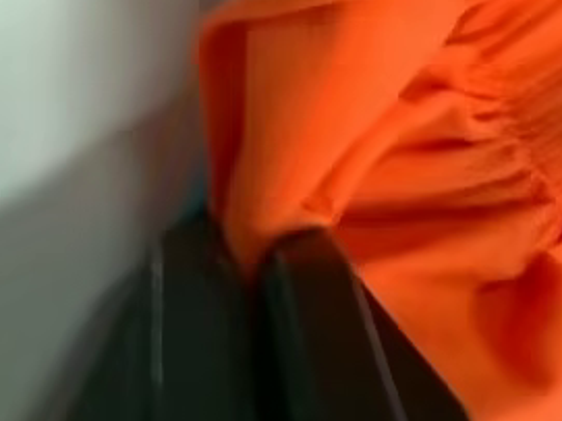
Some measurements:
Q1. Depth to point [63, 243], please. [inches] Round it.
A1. From the viewpoint of this photo, point [63, 243] is 3 in away.

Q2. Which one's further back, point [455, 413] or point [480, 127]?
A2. Seen from the camera, of point [455, 413] and point [480, 127] the further one is point [480, 127].

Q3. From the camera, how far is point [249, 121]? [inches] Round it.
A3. Point [249, 121] lies at roughly 3 in from the camera.

